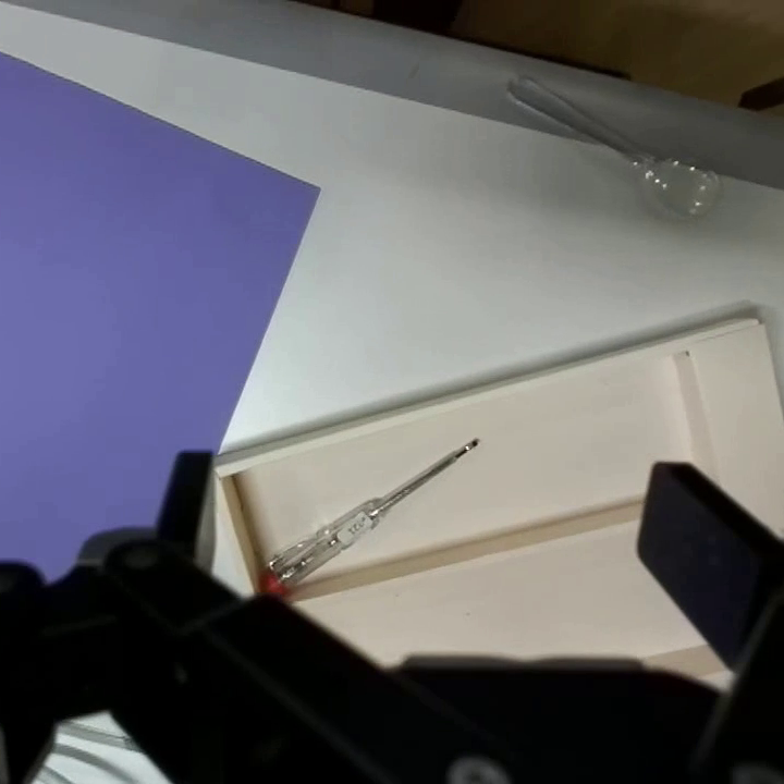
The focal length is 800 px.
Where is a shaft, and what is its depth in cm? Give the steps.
Location: (429, 474)
Endpoints: (371, 513), (475, 439)
Apparent size = sqrt((475 - 371)**2 + (513 - 439)**2) = 128 px
Real size ~ 7.0 cm
Depth = focal length * real size / apparent size = 800 * 7.0 / 128 = 43.8 cm
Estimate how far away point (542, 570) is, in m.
0.45
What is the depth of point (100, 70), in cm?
41.3
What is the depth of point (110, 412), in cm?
44.8
